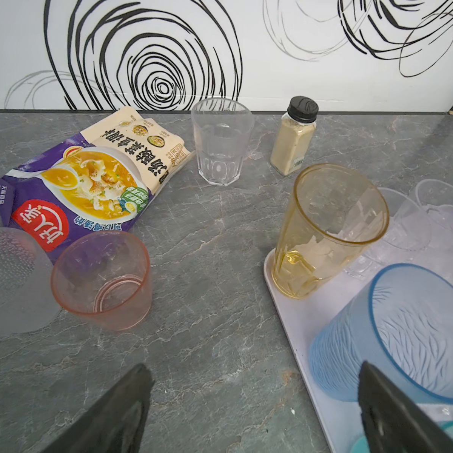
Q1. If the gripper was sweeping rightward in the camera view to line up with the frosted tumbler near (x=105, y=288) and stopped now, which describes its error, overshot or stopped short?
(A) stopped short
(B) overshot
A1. (B)

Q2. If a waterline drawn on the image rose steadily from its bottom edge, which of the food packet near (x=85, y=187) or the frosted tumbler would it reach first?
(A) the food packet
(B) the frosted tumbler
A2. (B)

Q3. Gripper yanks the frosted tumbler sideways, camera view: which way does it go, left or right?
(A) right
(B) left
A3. (A)

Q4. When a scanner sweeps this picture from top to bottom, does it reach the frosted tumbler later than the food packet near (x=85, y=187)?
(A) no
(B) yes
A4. (B)

